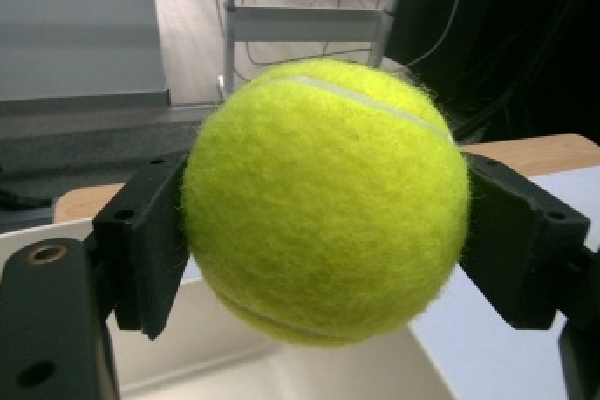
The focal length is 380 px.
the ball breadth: 6.8 cm
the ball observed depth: 7.6 cm
